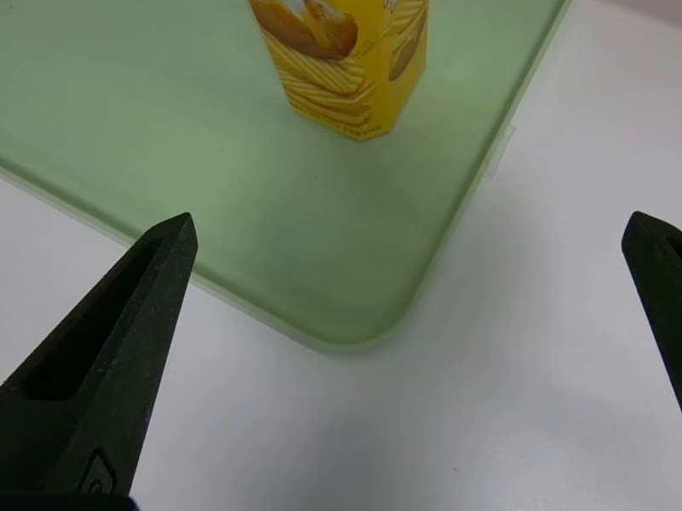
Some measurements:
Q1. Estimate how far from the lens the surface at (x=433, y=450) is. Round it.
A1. 24 centimeters

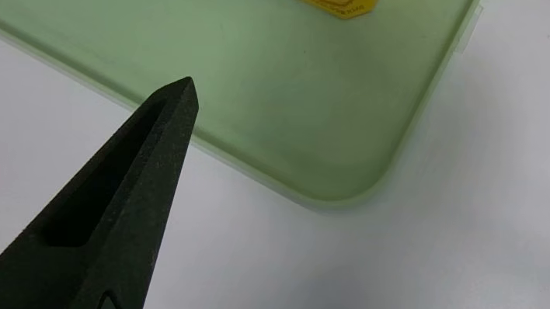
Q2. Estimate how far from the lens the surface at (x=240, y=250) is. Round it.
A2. 27 centimeters

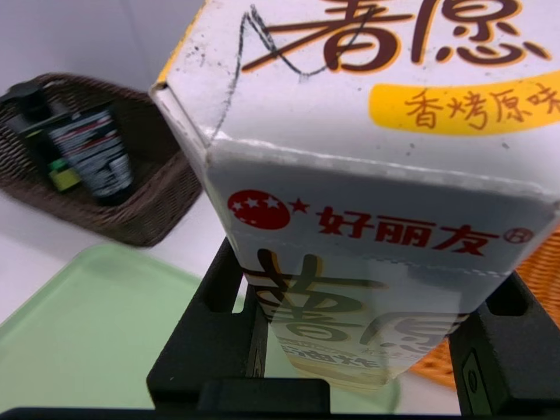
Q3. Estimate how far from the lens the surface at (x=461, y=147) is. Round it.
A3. 5 centimeters

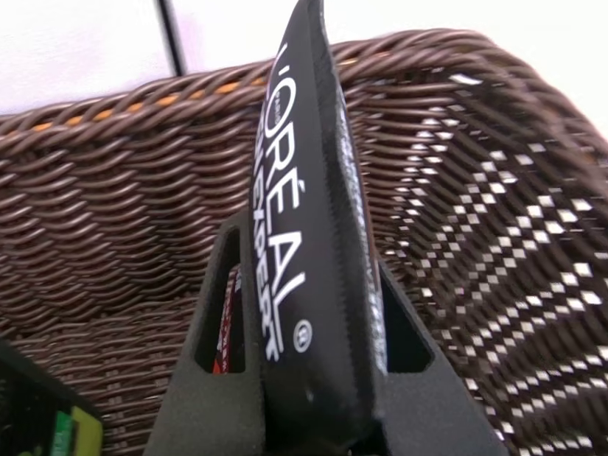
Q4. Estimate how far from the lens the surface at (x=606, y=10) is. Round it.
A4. 20 centimeters

